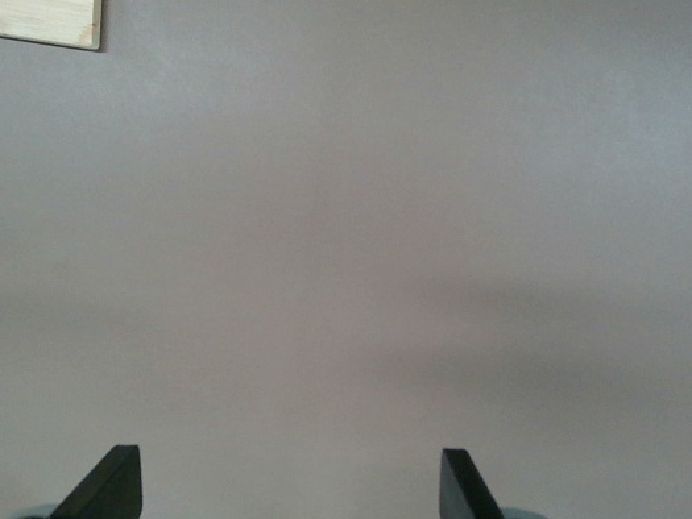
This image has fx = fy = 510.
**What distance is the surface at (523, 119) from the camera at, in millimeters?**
roughly 527 mm

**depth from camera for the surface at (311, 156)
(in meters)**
roughly 0.534 m

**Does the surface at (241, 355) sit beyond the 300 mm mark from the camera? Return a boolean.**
true

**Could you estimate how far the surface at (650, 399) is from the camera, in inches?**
roughly 23.2 in

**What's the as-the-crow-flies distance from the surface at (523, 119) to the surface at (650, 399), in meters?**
roughly 0.354 m

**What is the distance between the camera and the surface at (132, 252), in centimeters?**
roughly 55.5 cm

